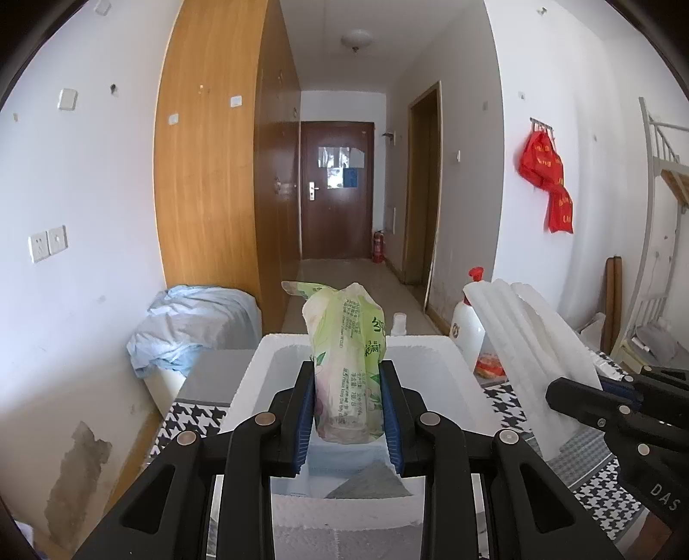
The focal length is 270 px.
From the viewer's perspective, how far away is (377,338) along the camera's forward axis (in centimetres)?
12.3

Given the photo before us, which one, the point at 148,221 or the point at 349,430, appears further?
the point at 148,221

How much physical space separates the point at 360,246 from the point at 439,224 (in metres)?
2.01

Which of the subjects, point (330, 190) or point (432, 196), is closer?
point (432, 196)

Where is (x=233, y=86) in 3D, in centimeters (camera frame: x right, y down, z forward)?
(-56.3, -105.8, 90.4)

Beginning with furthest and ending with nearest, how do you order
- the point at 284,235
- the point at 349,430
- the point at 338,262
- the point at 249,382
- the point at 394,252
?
1. the point at 338,262
2. the point at 394,252
3. the point at 284,235
4. the point at 249,382
5. the point at 349,430

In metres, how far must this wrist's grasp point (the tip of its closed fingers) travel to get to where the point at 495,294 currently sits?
0.10

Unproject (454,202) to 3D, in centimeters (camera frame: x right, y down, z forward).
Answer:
(76.9, -69.0, 168.6)

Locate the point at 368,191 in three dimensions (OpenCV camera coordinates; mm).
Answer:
(317, -1550, 3587)

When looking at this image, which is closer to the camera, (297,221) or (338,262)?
(297,221)

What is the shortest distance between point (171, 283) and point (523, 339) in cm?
161.9

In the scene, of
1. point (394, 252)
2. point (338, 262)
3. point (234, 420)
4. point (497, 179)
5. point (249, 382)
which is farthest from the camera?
point (338, 262)

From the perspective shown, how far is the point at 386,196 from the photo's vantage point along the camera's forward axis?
3.48 m

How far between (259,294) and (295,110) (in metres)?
2.43

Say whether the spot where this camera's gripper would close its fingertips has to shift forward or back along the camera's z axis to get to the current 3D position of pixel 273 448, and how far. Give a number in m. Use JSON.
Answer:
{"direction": "back", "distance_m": 0.061}

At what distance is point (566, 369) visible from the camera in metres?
0.11

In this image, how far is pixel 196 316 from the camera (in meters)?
1.08

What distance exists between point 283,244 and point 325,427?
7.321 feet

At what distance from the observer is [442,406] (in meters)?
0.20

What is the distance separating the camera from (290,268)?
2.65 m

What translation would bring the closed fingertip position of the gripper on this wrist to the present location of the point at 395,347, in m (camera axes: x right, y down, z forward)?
(0.043, 0.008, 0.101)

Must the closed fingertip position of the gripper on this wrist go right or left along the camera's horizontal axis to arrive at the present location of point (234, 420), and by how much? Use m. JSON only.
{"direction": "left", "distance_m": 0.071}

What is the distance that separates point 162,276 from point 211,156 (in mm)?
716

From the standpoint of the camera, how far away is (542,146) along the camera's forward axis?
0.96 metres

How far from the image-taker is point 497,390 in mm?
381

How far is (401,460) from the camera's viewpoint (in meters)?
0.07

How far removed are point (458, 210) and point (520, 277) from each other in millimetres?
636
